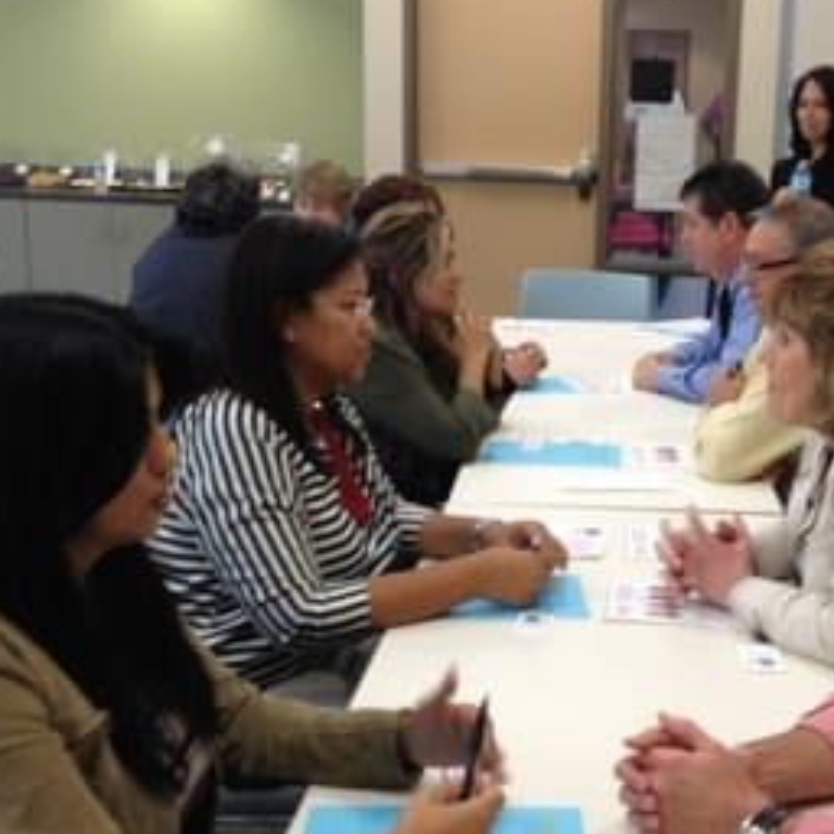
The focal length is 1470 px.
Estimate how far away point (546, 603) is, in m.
2.24
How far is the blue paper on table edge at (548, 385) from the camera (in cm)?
413.9
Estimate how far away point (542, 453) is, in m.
3.31
